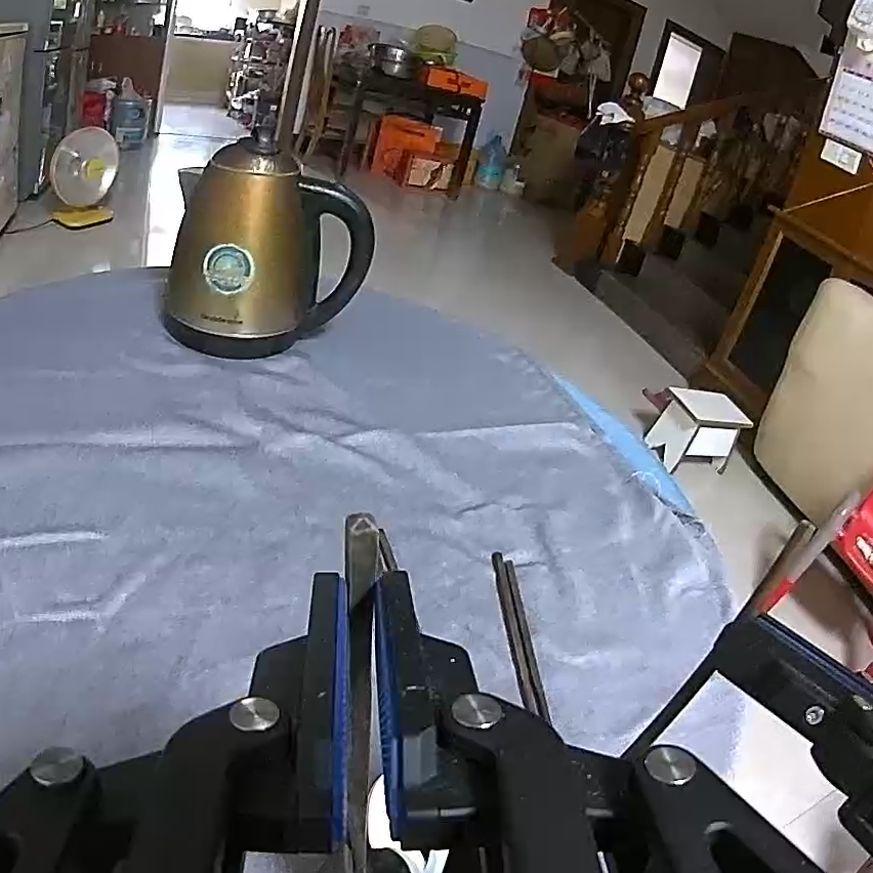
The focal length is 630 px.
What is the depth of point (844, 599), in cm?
141.4
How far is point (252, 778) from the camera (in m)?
0.073
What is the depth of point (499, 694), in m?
0.377
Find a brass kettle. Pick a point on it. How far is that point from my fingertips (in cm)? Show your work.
Where the fingertips would meet: pixel (348, 592), depth ≈ 13.1 cm
Brass kettle: pixel (239, 296), depth ≈ 61.3 cm
Forward = object depth - fingertip depth = 61.3 - 13.1 = 48.2 cm
Right of the fingertips ≈ -11.0 cm
Down from the fingertips ≈ -16.7 cm
Straight-line distance = sqrt(forward^2 + right^2 + down^2) = sqrt(48.2^2 + (-11.0)^2 + (-16.7)^2) = 52.2 cm
